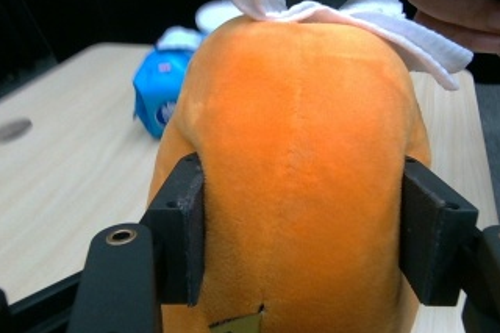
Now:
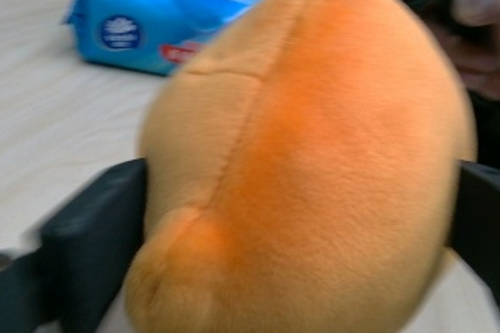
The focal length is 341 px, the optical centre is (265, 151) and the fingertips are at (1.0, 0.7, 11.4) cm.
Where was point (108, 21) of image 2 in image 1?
[161, 107]
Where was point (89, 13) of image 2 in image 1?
[147, 105]
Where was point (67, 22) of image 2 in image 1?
[135, 116]
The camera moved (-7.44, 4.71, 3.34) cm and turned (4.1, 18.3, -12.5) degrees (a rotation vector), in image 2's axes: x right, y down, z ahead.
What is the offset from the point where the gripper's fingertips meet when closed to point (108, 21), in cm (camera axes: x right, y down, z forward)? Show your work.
Match in image 1: (161, 107)
Lens distortion: small
Corrected for the turn = (161, 107) rotated by (-4.1, -18.3, 12.5) degrees = (39, 89)
Disparity in x = 39 - 108 = -69 px
Pixels from centre = 39 - 265 = -226 px
Depth = (focal length * move right - pixels from centre * move ahead) / disparity = (341 * (-7.44) - (-226) * 3.34) / (-69) = (-2537.04 - (-754.84)) / (-69) = -1782.2 / (-69) = 25.8 cm
Right of the camera ~ -12.0 cm
Down from the camera ~ -10.0 cm
From the fingertips = (right, down, depth) - fingertips = (-12.0, -10.0, 25.8) - (1.0, 0.7, 11.4) = (-13.0, -10.7, 14.4) cm
Between the fingers? no
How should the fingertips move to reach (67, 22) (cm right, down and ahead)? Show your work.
Match in image 1: (135, 116)
Lens distortion: small
Corrected for the turn = (135, 116) rotated by (-4.1, -18.3, 12.5) degrees = (1, 90)
Disparity in y = 90 - 22 = 68 px
Pixels from centre = 90 - 151 = -61 px
Depth = (focal length * move down - pixels from centre * move ahead) / disparity = (341 * 4.71 - (-61) * 3.34) / 68 = (1606.11 - (-203.74)) / 68 = 1809.85 / 68 = 26.6 cm
Right of the camera ~ -15.6 cm
Down from the camera ~ -10.2 cm
From the fingertips = (right, down, depth) - fingertips = (-15.6, -10.2, 26.6) - (1.0, 0.7, 11.4) = (-16.6, -10.9, 15.2) cm
Between the fingers? no
